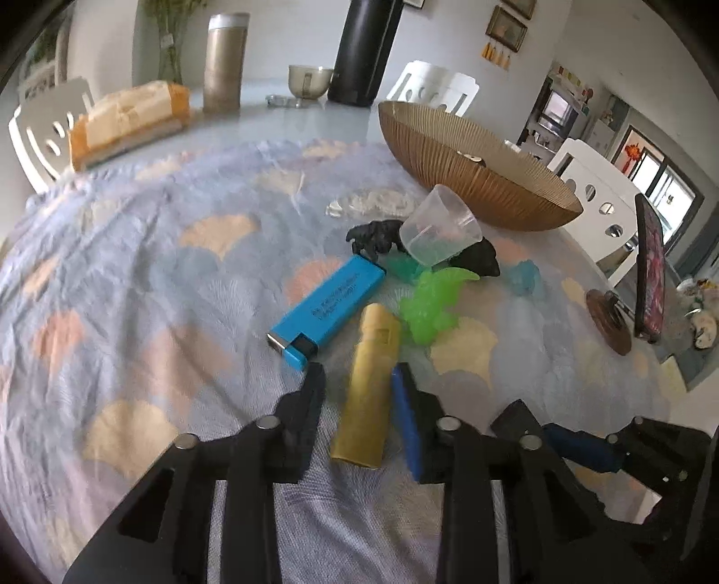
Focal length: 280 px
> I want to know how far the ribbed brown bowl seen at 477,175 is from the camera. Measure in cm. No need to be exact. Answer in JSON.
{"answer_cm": 18}
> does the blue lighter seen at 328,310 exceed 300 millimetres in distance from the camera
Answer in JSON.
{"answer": false}
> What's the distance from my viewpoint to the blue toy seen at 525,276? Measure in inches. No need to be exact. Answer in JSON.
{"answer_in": 8}
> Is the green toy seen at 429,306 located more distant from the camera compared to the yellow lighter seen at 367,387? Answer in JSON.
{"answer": true}
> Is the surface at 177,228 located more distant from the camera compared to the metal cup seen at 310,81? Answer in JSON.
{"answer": false}
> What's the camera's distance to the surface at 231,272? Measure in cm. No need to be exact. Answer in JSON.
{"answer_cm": 15}
